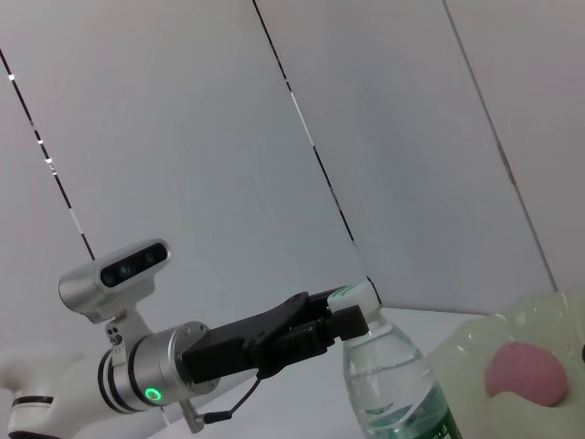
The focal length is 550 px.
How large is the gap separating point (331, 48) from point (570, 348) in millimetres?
500

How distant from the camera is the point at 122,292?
440 mm

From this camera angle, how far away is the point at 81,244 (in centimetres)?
80.6

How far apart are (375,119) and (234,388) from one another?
47.1 centimetres

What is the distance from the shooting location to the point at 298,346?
0.386 meters

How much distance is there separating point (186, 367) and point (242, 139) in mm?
533

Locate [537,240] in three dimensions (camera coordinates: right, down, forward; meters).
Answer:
(0.258, 0.021, 0.602)

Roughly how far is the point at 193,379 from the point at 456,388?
0.805ft

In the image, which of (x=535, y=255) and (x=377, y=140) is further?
(x=377, y=140)

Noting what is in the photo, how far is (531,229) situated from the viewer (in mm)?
604

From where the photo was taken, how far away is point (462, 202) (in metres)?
0.679

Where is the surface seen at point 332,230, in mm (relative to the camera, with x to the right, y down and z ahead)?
(58, 17, 949)

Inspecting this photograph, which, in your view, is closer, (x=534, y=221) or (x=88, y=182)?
(x=534, y=221)

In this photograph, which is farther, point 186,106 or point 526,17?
point 186,106

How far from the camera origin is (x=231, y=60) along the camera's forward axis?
891 mm

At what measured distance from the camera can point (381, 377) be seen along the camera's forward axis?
1.210 ft

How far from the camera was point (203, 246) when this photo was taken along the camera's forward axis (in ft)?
2.853

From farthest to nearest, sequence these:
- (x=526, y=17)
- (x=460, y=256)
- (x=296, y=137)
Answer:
(x=296, y=137) → (x=460, y=256) → (x=526, y=17)

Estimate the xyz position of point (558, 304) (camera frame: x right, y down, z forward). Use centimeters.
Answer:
(25.1, 8.1, 54.2)

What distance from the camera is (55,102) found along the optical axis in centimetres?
79.7

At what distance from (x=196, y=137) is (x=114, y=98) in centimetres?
13.1

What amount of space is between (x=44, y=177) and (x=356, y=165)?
1.488 feet

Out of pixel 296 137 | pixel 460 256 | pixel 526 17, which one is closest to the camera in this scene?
pixel 526 17
